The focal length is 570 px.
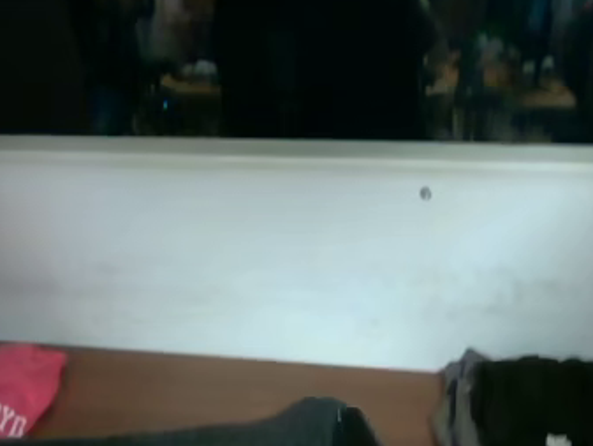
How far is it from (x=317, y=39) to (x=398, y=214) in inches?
10.90

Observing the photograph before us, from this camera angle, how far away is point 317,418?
0.085m

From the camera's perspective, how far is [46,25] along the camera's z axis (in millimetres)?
872

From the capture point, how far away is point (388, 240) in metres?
0.868

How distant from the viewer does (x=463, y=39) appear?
76.8 cm

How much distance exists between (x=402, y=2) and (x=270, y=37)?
191 mm

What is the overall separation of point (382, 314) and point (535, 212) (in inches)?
11.45

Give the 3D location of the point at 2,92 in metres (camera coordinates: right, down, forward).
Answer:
(-0.467, -0.208, 0.934)

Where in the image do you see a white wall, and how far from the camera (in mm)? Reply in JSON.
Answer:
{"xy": [296, 245], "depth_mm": 901}

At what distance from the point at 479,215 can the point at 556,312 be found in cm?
21.2

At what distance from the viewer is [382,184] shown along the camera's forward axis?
2.718 feet

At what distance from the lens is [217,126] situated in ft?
2.928

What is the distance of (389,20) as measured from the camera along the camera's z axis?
0.777 m

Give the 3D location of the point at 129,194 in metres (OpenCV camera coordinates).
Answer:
(-0.262, -0.044, 0.915)

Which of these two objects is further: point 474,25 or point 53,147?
point 53,147

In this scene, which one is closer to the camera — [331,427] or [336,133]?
[331,427]

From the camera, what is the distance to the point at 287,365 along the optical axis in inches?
39.31

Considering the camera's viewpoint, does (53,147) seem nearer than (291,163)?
No
